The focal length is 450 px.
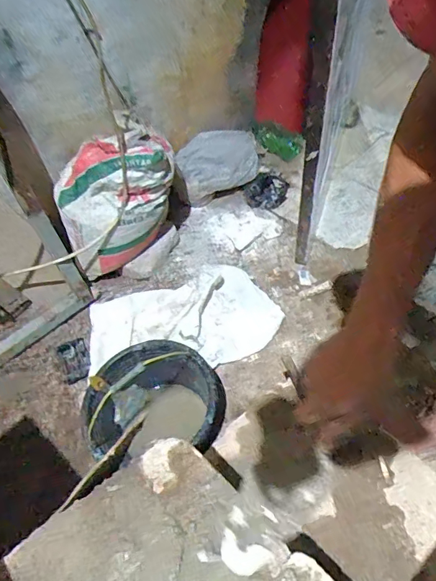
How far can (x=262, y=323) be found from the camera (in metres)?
1.255

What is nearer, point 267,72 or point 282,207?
point 282,207

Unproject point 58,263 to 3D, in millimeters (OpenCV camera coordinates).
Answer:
(-418, -71, 1191)

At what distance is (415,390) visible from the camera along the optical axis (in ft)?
3.656

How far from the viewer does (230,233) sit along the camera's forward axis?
1465 millimetres

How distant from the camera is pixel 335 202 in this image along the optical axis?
1492 mm

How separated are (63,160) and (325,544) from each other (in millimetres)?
1113

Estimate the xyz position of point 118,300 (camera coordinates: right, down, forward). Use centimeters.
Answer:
(-28.2, 2.7, 129.2)

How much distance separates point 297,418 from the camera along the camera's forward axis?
0.855 metres

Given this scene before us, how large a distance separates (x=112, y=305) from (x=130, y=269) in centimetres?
13.6

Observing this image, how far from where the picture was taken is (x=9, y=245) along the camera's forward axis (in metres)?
1.194

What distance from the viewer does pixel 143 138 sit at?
1116 mm

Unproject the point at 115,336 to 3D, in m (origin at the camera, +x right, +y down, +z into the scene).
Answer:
(-0.286, 0.129, 1.261)

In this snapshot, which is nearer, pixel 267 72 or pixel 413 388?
pixel 413 388

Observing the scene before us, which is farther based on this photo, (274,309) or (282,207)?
(282,207)

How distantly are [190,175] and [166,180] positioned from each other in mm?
289

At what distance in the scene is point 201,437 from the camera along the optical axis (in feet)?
3.025

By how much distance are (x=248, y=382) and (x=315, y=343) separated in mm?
219

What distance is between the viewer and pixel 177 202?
1466mm

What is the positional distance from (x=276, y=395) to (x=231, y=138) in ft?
3.073

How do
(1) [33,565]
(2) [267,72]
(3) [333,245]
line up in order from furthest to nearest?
(2) [267,72], (3) [333,245], (1) [33,565]

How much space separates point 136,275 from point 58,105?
505 millimetres

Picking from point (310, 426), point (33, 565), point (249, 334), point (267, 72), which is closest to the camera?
point (33, 565)
